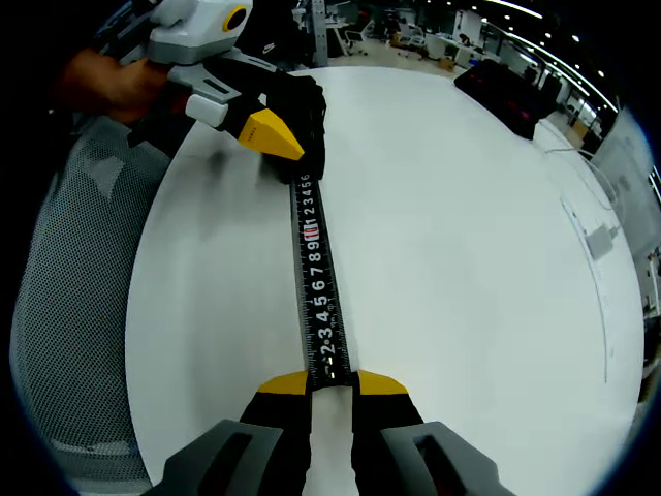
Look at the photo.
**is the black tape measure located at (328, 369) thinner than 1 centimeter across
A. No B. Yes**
A.

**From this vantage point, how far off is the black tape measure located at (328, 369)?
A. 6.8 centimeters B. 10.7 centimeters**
B.

